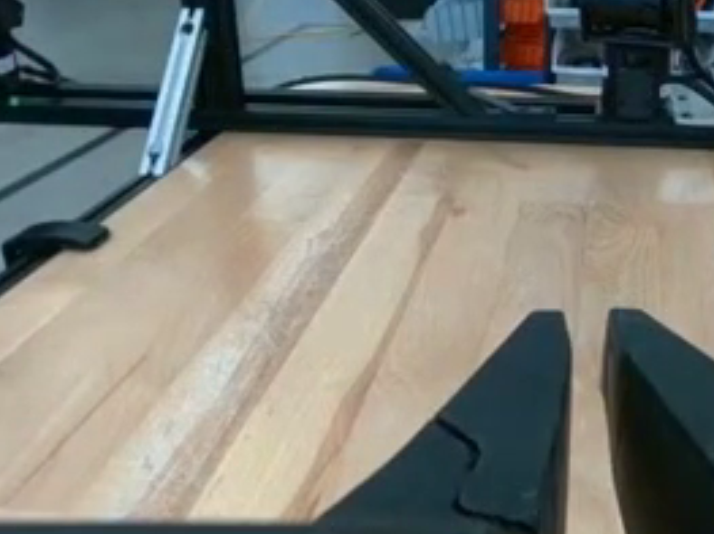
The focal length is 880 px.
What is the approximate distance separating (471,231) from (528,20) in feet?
7.391

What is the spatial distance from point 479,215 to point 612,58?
0.672 feet

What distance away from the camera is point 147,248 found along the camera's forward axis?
22.85 inches

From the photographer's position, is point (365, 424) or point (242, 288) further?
point (242, 288)

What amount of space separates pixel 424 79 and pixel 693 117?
22.9 cm

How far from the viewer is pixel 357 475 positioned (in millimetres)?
365

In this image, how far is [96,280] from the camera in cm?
54.6

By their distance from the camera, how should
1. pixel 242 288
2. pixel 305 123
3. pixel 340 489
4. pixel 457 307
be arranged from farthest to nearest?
pixel 305 123 → pixel 242 288 → pixel 457 307 → pixel 340 489

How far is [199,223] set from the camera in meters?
0.611

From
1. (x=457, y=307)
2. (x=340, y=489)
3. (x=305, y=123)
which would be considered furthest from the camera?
(x=305, y=123)

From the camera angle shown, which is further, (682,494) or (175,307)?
(175,307)

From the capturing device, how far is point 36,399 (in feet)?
1.431

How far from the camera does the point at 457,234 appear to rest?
0.568 m

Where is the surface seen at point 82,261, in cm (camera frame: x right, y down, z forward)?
(-16.4, -0.5, 57.0)

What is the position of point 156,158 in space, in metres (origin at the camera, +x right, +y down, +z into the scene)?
(-0.153, -0.086, 0.713)

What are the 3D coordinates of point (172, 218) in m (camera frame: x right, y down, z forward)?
(-0.122, -0.035, 0.624)

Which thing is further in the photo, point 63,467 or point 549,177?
point 549,177

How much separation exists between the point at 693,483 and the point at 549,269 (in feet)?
1.477

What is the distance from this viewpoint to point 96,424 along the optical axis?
1.358 ft

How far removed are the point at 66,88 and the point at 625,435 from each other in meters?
0.853

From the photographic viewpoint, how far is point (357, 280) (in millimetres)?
520

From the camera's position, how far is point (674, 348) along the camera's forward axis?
89 mm

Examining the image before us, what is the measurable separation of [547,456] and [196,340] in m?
0.418
